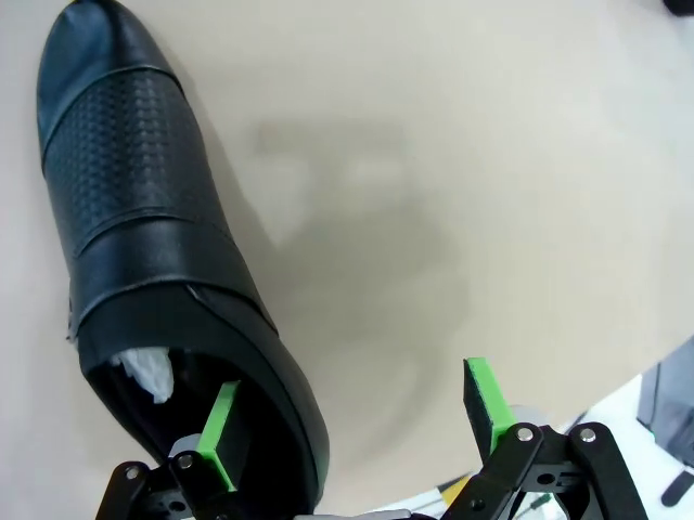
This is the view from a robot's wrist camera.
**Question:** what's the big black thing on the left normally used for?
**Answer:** it's worn on a foot to protect it when walking.

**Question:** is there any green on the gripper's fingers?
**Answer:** yes, there is

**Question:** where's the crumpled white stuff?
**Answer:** inside the black shoe's opening

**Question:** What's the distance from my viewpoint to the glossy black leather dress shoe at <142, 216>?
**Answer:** 11.9 cm

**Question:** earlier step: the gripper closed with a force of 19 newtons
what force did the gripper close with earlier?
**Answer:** 19 newtons

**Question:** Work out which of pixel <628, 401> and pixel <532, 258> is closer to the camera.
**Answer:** Pixel <532, 258>

